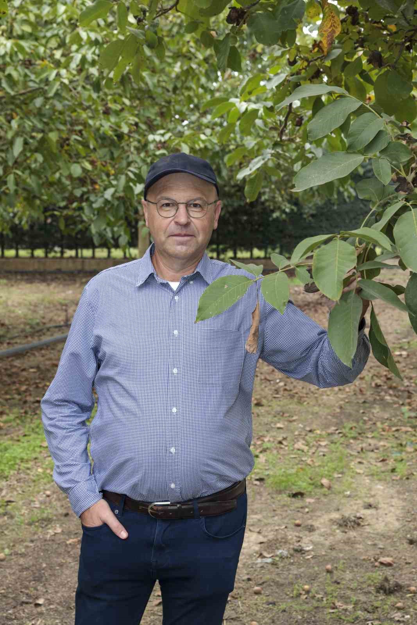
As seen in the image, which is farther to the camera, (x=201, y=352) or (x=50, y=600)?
(x=50, y=600)

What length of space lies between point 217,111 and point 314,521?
319 centimetres

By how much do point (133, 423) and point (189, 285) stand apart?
0.54m

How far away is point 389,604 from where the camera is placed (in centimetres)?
415

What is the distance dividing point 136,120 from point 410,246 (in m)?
6.43

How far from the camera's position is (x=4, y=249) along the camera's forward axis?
73.8 feet

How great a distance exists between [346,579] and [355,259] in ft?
12.0

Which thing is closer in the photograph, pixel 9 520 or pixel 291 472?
pixel 9 520

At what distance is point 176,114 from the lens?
9344 mm

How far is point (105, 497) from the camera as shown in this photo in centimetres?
243

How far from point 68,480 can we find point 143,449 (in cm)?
31

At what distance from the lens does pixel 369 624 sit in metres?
3.94

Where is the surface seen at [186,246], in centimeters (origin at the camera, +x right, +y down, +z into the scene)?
(-8, -24, 244)

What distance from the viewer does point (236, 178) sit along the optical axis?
4.20 metres

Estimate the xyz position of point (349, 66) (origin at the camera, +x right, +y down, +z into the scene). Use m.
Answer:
(0.61, -1.06, 2.95)

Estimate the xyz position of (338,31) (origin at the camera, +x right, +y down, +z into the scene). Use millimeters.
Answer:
(493, -1065, 2602)

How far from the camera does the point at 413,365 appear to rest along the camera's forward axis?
970 centimetres

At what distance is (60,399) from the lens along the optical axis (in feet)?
8.13

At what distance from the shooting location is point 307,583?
4.43 m

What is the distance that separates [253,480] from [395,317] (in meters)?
8.09

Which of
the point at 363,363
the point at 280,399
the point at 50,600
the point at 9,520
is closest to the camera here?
the point at 363,363

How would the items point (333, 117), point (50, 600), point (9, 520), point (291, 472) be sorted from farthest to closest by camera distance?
point (291, 472)
point (9, 520)
point (50, 600)
point (333, 117)

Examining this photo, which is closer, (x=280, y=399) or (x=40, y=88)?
(x=40, y=88)
